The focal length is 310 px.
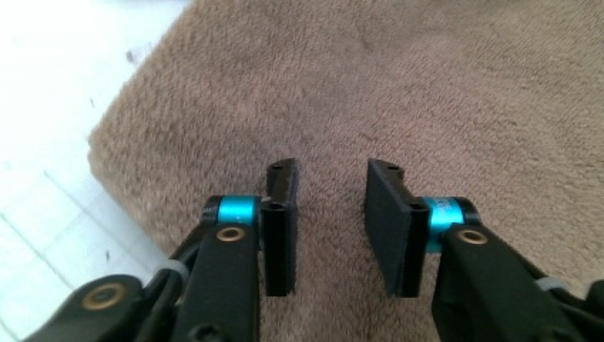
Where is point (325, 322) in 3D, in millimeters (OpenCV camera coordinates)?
(7, 44, 88)

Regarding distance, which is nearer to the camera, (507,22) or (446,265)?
(446,265)

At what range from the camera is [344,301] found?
0.296 feet

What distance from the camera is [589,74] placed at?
138 millimetres

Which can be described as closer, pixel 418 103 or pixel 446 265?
pixel 446 265

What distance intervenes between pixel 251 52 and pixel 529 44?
0.134 meters

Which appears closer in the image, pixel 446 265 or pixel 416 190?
pixel 446 265

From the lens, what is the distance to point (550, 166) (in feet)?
0.373

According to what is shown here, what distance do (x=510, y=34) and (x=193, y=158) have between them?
0.524ft

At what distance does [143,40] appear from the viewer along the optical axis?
5.68 inches

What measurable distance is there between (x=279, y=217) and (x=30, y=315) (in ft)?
0.315

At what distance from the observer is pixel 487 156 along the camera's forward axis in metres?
0.116

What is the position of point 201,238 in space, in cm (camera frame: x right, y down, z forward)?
(-2.4, 1.6, 7.3)

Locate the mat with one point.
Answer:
[188,113]

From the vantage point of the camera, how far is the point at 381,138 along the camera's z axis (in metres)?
0.118

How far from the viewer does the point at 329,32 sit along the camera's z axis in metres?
0.134

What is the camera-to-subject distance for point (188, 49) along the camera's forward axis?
113 millimetres

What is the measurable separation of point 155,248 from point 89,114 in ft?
0.245
